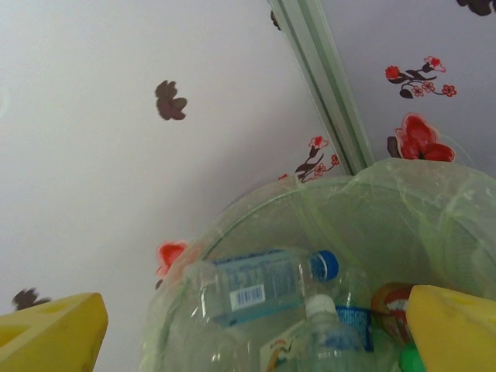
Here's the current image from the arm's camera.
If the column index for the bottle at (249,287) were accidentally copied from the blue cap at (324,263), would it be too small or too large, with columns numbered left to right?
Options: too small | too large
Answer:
too large
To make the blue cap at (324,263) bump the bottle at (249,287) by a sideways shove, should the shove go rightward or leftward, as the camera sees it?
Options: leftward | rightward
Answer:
leftward
